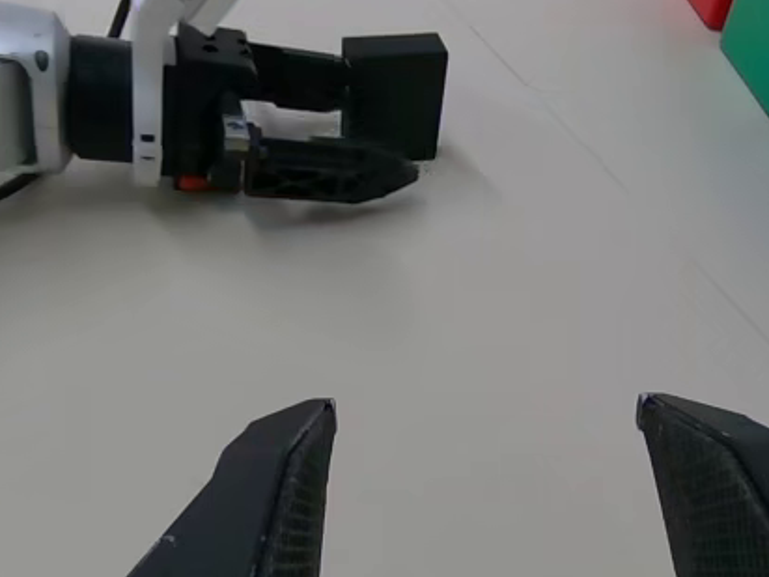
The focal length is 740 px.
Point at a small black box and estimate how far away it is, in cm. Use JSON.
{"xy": [396, 70], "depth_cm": 32.0}
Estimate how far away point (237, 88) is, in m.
0.29
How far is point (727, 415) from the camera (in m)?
0.09
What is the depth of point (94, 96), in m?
0.28
